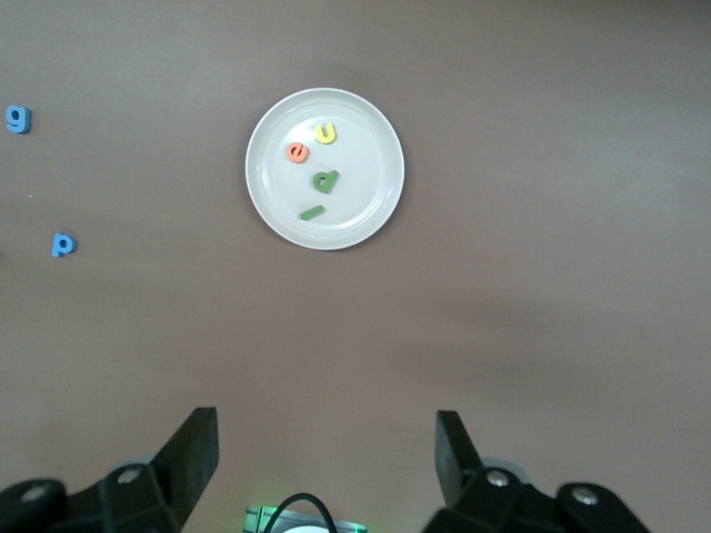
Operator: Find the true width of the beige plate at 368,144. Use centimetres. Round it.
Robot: About 20 cm, judging by the image.
